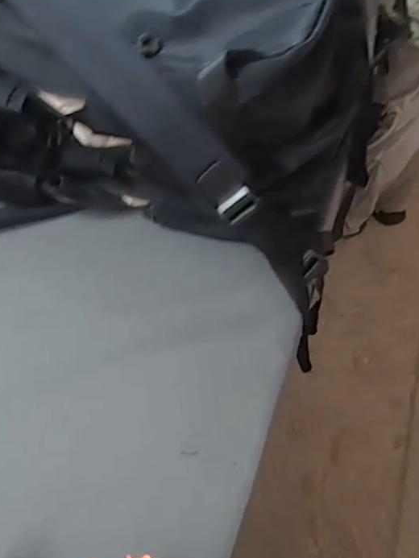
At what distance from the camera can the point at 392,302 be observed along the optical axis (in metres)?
1.587

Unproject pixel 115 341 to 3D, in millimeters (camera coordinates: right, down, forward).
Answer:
(-99, 65, 539)

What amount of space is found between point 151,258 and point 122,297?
0.058 m

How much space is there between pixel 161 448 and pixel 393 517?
0.951 m

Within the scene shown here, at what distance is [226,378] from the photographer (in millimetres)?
515

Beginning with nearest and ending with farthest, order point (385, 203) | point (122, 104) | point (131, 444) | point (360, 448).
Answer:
point (122, 104)
point (131, 444)
point (360, 448)
point (385, 203)

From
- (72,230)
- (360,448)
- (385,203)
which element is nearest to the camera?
(72,230)

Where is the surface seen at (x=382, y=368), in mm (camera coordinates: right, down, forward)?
(477, 247, 1432)

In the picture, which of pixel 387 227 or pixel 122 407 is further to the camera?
pixel 387 227

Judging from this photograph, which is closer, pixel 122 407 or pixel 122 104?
pixel 122 104

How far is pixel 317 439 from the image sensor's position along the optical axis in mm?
1318

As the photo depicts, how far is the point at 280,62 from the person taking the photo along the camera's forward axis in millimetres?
390

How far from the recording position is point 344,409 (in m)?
1.361

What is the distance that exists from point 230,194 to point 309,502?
1.033 meters

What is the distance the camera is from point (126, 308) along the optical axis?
561 millimetres

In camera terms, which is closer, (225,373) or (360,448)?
(225,373)

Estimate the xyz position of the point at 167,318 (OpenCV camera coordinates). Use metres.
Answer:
(-0.045, 0.042, 0.546)

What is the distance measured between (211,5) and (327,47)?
0.124 m

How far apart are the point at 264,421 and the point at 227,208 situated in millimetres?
212

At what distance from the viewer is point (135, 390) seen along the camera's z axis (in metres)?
0.513

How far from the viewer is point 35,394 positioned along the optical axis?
511mm

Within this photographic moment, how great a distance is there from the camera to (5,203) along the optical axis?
63.9 centimetres

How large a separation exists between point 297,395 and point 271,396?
0.903 m
